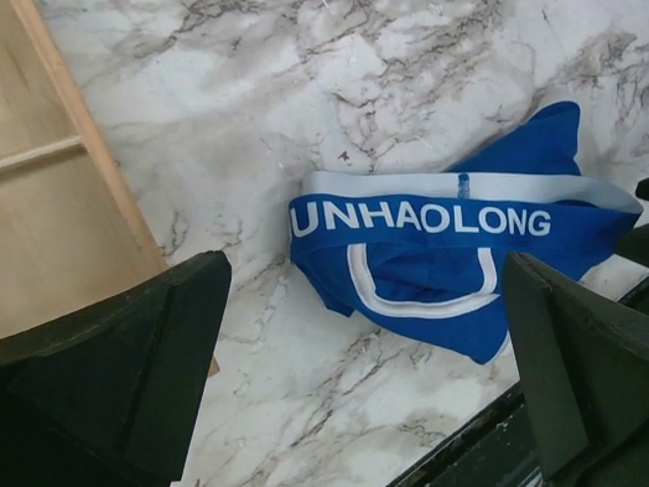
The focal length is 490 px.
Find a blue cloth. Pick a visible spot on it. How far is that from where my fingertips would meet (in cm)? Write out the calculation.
Where the fingertips would meet: at (363, 264), depth ~ 14.9 cm
Blue cloth: at (404, 249), depth ~ 26.2 cm
Ahead = object depth - fingertip depth = 26.2 - 14.9 = 11.3 cm
Right of the fingertips ~ 1.7 cm
Down from the fingertips ~ 0.6 cm
Total distance = sqrt(ahead**2 + right**2 + down**2) = sqrt(11.3**2 + 1.7**2 + 0.6**2) = 11.4 cm
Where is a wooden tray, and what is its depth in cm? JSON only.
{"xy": [68, 243], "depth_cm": 21.7}
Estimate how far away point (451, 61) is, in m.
0.319
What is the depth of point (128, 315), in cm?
9.2
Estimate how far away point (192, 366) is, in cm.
12.0
